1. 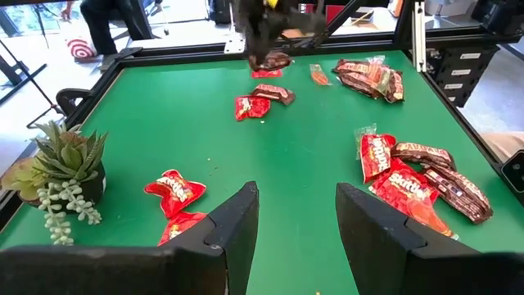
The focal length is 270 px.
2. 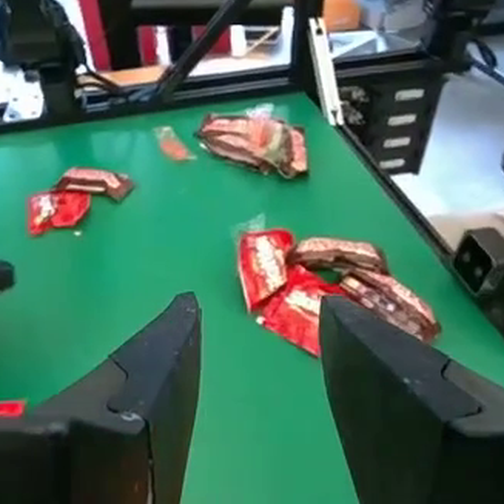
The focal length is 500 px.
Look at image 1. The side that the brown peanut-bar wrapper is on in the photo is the right.
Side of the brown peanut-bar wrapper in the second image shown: left.
